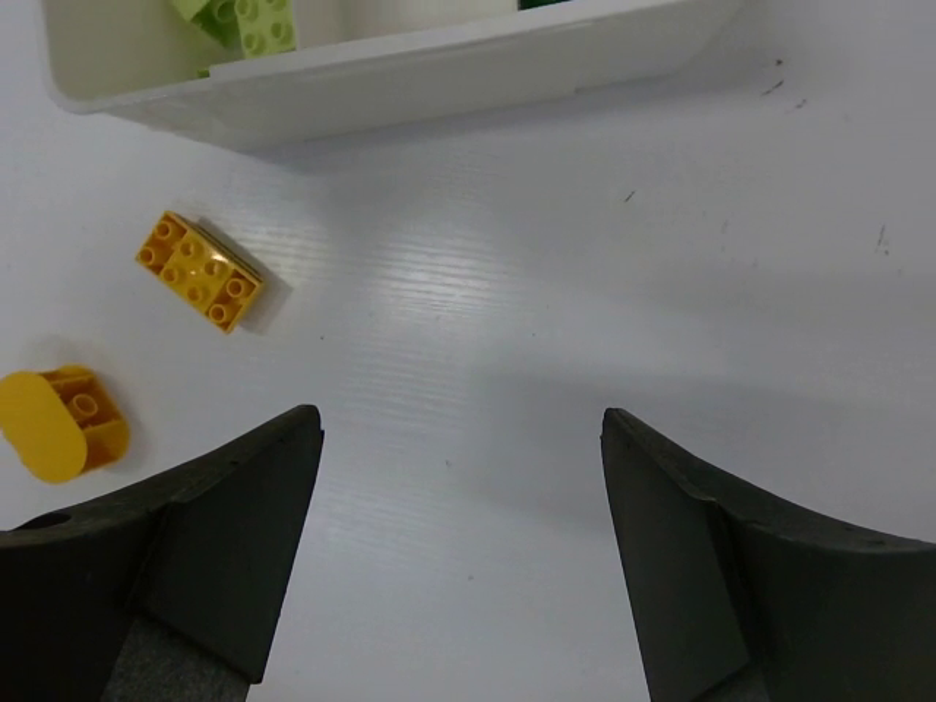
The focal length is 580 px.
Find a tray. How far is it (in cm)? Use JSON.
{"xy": [438, 66], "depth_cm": 21.2}
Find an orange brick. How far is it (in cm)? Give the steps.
Pixel: (201, 272)
Opposite edges: (153, 231), (248, 308)
Size in the image = sqrt((248 - 153)^2 + (308 - 231)^2) = 122 px
True size: about 6.2 cm
Depth = focal length * true size / size in the image = 580 * 6.2 / 122 = 29.5 cm
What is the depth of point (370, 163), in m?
0.289
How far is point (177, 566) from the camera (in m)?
0.081
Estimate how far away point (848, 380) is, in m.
0.268
